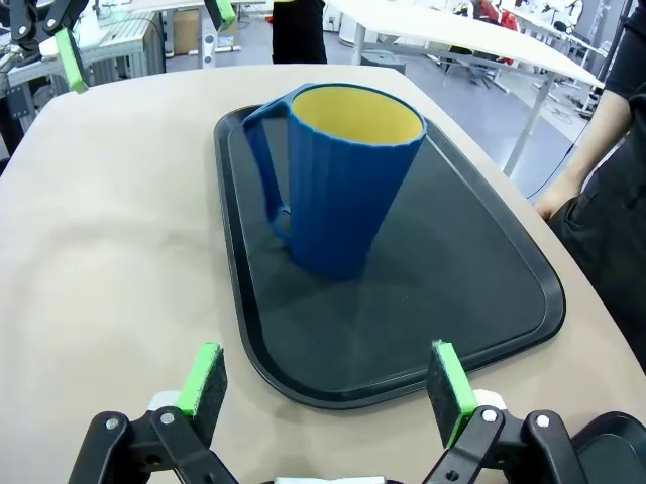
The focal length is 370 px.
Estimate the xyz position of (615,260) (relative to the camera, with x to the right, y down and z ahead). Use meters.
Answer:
(0.334, 0.011, 0.322)

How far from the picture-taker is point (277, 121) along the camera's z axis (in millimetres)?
403

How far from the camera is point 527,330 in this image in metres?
0.250

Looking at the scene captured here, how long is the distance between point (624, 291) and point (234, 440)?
1.348ft

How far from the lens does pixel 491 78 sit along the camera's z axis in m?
3.450

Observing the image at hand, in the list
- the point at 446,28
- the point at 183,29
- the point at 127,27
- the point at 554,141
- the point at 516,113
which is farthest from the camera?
the point at 516,113

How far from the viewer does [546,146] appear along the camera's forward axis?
8.303 ft

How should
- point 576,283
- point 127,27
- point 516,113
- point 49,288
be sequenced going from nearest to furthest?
point 49,288 < point 576,283 < point 127,27 < point 516,113

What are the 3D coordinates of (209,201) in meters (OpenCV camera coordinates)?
(-0.100, -0.044, 0.307)

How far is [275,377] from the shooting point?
0.198 meters

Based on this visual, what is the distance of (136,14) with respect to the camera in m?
1.335

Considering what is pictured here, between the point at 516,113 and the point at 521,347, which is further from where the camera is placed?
the point at 516,113

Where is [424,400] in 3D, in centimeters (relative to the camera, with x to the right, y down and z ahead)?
(6.3, 9.4, 21.0)

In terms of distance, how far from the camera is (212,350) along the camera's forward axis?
125 millimetres

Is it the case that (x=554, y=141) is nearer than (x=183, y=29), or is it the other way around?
(x=183, y=29)

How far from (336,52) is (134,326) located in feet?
11.240

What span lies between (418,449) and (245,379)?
112mm

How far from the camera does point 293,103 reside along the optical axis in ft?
0.640

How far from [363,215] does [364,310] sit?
0.231ft

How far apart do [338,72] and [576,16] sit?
18.310ft

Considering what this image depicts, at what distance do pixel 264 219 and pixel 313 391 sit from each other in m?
0.148

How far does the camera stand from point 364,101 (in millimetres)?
222
